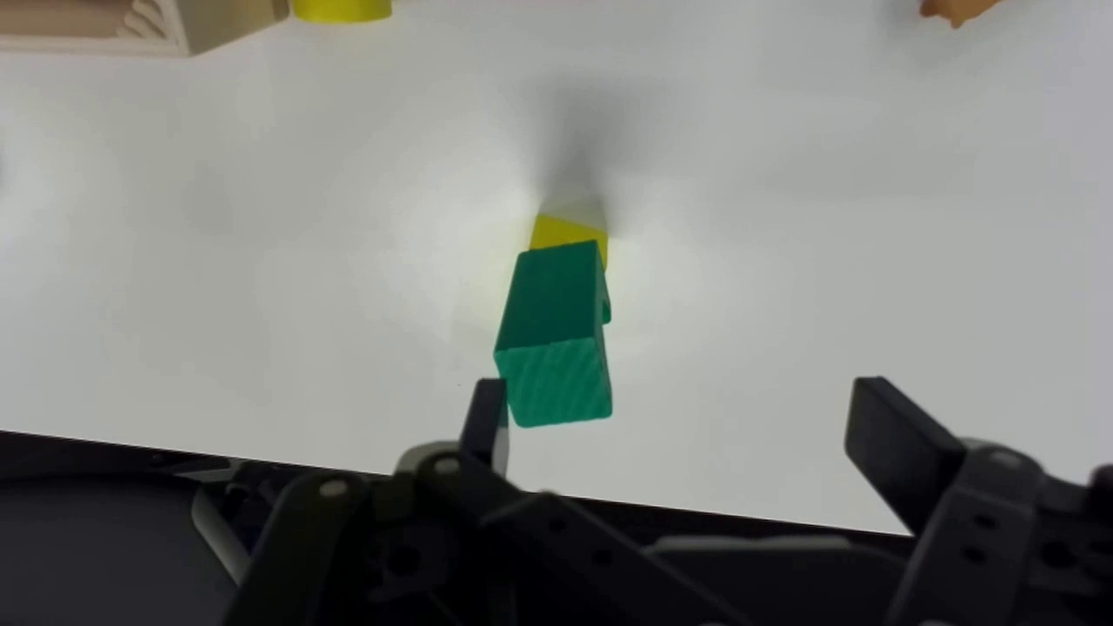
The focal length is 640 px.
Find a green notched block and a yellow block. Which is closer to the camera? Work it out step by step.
Green notched block: pixel (550, 355), depth ≈ 17.7 cm
Yellow block: pixel (558, 231), depth ≈ 24.3 cm
Comparison: 17.7 < 24.3
Closer to the camera: green notched block
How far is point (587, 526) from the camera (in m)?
0.091
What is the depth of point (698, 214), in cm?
24.6
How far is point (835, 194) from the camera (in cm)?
23.9
